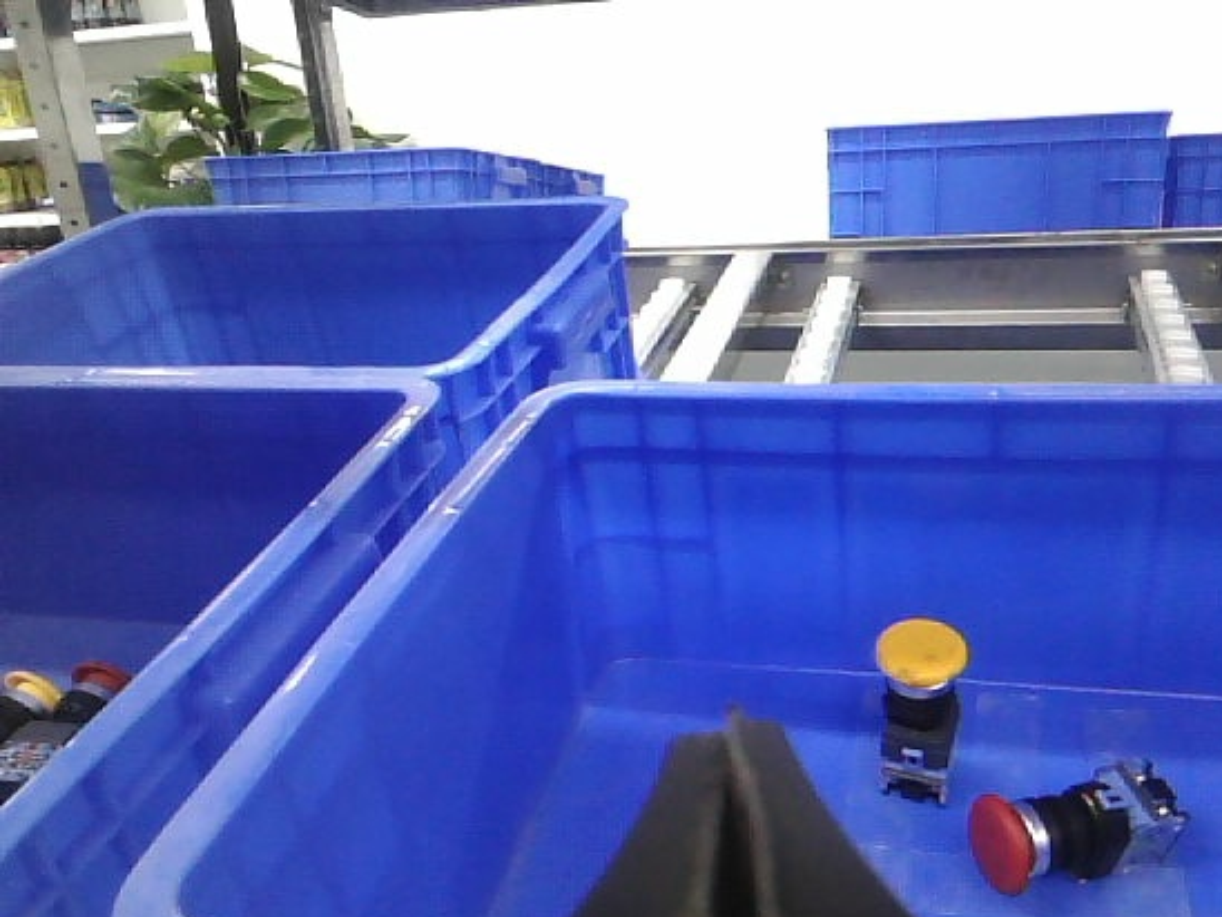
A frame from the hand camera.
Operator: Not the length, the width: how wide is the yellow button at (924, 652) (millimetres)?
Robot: It's about 38 millimetres across.
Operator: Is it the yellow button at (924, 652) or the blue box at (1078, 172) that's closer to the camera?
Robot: It looks like the yellow button is nearer.
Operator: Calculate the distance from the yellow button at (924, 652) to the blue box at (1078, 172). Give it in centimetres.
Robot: About 114.9 centimetres apart.
